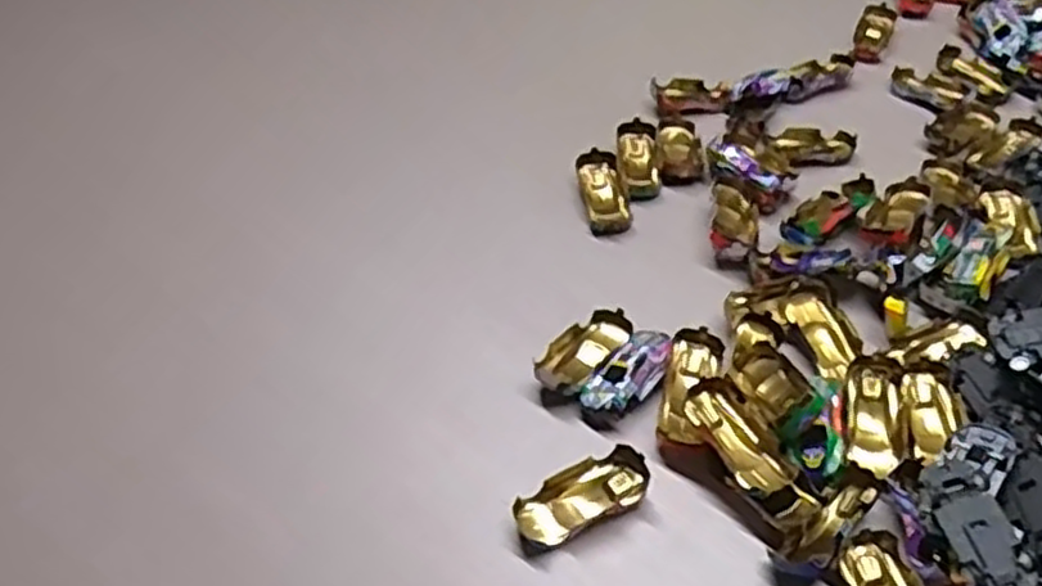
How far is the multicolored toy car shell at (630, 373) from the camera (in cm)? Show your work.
Edge pixels: (585, 421), (670, 337)
True span ≈ 6.2 cm
Span in the image = √((670 - 585)² + (421 - 337)²) = 120 px
Focal length ≈ 900 px
Distance from the camera = focal length × true span / span in the image = 900 × 6.2 / 120 = 46.5 cm
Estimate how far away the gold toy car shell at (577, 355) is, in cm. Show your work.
Edge pixels: (542, 391), (623, 311)
True span ≈ 6.1 cm
Span in the image = √((623 - 542)² + (391 - 311)²) = 114 px
Distance from the camera = focal length × true span / span in the image = 900 × 6.1 / 114 = 48.2 cm
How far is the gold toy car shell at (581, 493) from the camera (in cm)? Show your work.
Edge pixels: (516, 529), (647, 465)
True span ≈ 6.8 cm
Span in the image = √((647 - 516)² + (529 - 465)²) = 146 px
Distance from the camera = focal length × true span / span in the image = 900 × 6.8 / 146 = 41.9 cm
